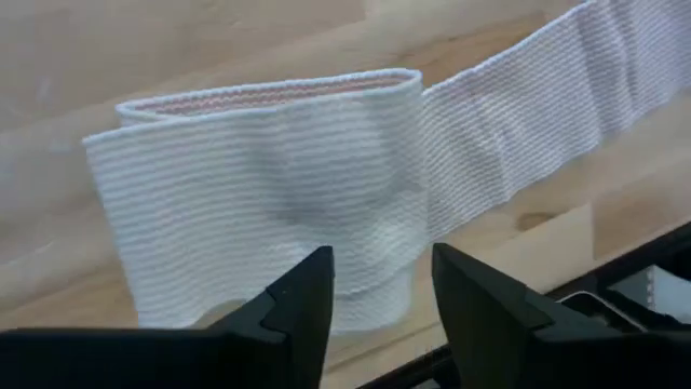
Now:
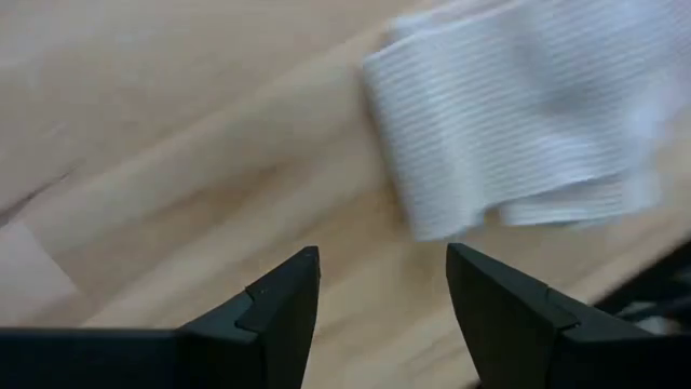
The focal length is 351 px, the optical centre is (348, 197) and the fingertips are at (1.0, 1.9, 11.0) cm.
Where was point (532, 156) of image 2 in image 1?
[279, 261]
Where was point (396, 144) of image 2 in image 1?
[124, 230]
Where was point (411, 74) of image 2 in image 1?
[141, 161]
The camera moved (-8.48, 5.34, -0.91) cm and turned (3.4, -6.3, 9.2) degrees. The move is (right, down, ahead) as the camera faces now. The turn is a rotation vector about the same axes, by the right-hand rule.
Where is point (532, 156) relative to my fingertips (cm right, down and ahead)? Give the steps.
Match in image 1: (279, 261)
Lens distortion: small
Without the rotation = (279, 261) rotated by (-3.4, 6.3, -9.2) degrees = (330, 289)
Shift in x = 330 - 532 = -202 px
Pixels from centre = 330 - 348 = -18 px
Depth = (focal length * move right - pixels from centre * move ahead) / shift = (351 * (-8.48) - (-18) * (-0.91)) / (-202) = (-2976.48 - 16.38) / (-202) = -2992.86 / (-202) = 14.8 cm
Right of the camera = (x - centre x) * depth / focal length = (532 - 348) * 14.8 / 351 = 7.8 cm
Down from the camera = (y - centre y) * depth / focal length = (156 - 197) * 14.8 / 351 = -1.7 cm
Offset = (right, down, depth) - fingertips = (7.8, -1.7, 14.8) - (1.0, 1.9, 11.0) = (6.8, -3.6, 3.8) cm
Between the fingers? no
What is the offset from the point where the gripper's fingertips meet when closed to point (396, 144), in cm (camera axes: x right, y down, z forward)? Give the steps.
Match in image 1: (124, 230)
Lens distortion: small
Without the rotation = (124, 230) rotated by (-3.4, 6.3, -9.2) degrees = (182, 279)
Shift in x = 182 - 396 = -214 px
Pixels from centre = 182 - 348 = -166 px
Depth = (focal length * move right - pixels from centre * move ahead) / shift = (351 * (-8.48) - (-166) * (-0.91)) / (-214) = (-2976.48 - 151.06) / (-214) = -3127.54 / (-214) = 14.6 cm
Right of the camera = (x - centre x) * depth / focal length = (396 - 348) * 14.6 / 351 = 2.0 cm
Down from the camera = (y - centre y) * depth / focal length = (144 - 197) * 14.6 / 351 = -2.2 cm
Offset = (right, down, depth) - fingertips = (2.0, -2.2, 14.6) - (1.0, 1.9, 11.0) = (1.0, -4.1, 3.6) cm
Between the fingers? no
